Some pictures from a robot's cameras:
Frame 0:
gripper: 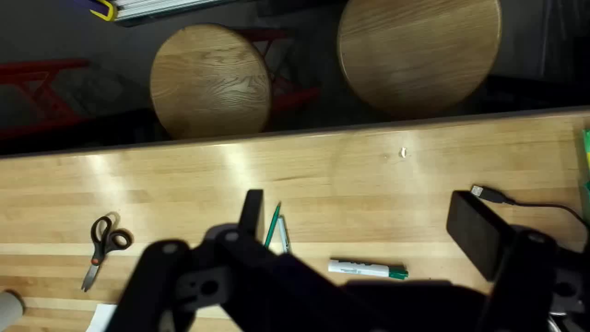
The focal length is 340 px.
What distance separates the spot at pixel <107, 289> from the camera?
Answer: 66.8 centimeters.
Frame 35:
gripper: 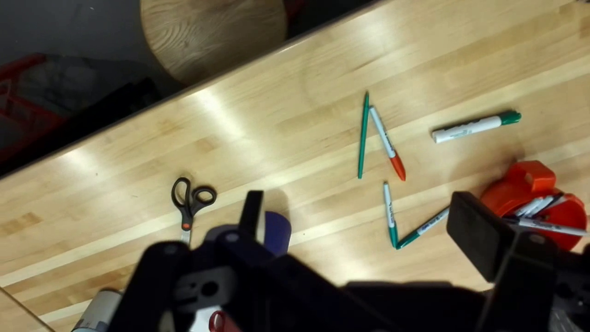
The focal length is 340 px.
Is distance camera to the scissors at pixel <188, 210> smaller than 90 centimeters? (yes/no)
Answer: Yes.
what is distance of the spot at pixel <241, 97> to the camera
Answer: 49.8 centimeters.
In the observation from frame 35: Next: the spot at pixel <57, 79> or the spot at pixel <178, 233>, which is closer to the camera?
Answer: The spot at pixel <178, 233>.
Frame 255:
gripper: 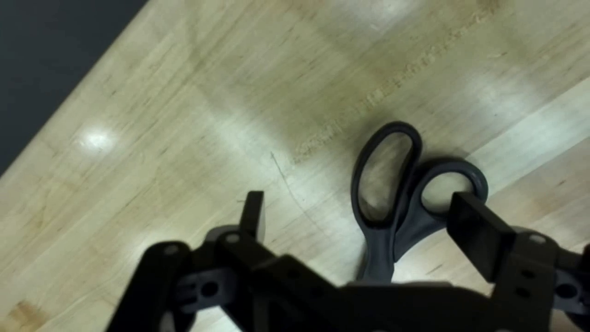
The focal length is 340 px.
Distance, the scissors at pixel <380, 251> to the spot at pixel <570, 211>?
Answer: 10.4 centimeters.
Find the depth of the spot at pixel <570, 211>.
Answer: 18.4 centimeters.
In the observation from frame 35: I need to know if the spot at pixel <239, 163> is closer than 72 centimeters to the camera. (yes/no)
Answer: Yes.
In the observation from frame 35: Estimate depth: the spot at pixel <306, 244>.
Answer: 63.4 centimeters.
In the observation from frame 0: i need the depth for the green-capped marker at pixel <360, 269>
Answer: 51.8 centimeters.
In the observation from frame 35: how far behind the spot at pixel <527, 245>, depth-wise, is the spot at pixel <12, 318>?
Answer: 66.1 centimeters.
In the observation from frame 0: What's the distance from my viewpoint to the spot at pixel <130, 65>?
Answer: 164.3 centimeters.
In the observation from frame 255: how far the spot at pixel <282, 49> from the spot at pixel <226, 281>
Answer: 12.6 centimeters.
